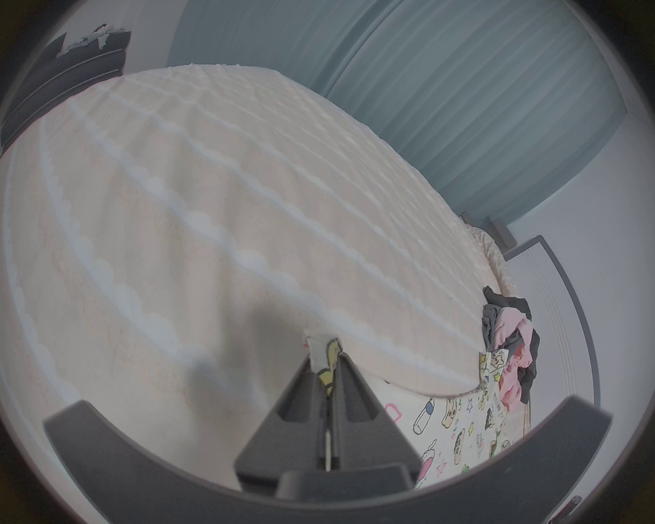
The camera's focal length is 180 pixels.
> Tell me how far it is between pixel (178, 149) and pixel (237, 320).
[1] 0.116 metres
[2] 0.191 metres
[2]
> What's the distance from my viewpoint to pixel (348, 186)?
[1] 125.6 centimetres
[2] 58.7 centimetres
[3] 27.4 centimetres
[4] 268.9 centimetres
[3]
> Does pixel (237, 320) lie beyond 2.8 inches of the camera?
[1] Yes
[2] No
[1]
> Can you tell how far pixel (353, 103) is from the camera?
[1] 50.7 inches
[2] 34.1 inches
[2]
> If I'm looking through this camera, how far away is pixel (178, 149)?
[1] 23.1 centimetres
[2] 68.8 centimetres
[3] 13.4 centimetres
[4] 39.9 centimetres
[3]
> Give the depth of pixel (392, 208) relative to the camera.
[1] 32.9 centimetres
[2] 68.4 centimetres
[1]
